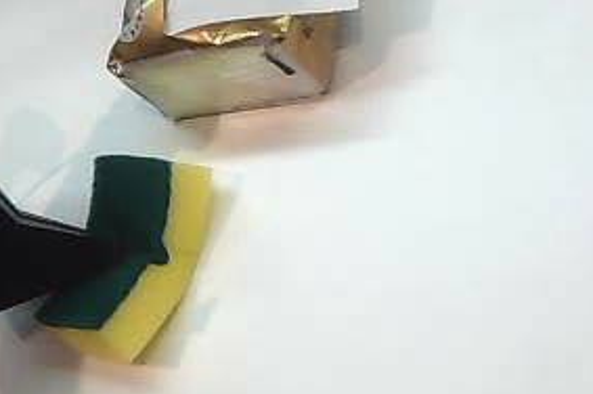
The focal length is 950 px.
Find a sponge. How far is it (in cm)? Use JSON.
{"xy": [151, 204], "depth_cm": 46.0}
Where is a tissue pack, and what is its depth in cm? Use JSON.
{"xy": [221, 68], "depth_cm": 43.0}
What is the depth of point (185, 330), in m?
0.455
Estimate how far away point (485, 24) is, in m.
0.395
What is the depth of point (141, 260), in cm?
45.5
